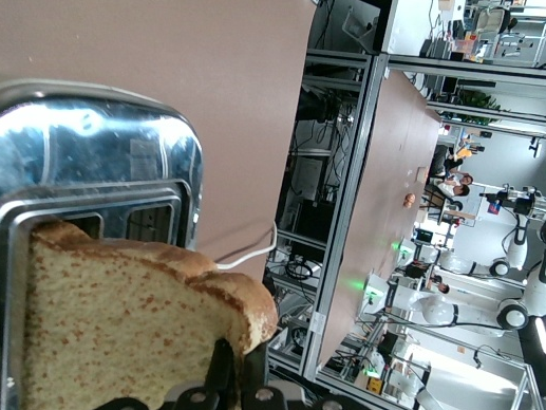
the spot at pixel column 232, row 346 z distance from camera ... 143 mm
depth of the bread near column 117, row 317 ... 154 mm
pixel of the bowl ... can't see any bowl
